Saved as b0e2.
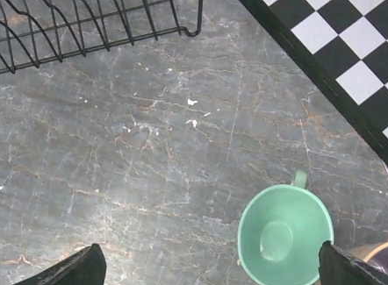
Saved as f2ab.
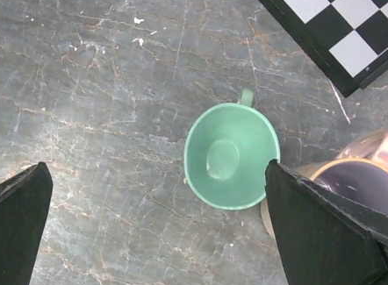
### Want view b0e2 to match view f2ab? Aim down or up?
down

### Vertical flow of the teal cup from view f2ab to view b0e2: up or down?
down

